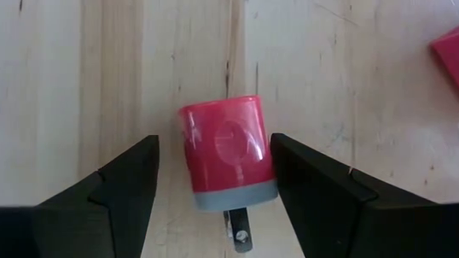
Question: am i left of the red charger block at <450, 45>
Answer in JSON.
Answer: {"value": true}

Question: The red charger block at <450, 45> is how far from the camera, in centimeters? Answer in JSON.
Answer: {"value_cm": 10.7}

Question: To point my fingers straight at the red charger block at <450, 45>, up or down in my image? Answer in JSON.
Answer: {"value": "up"}

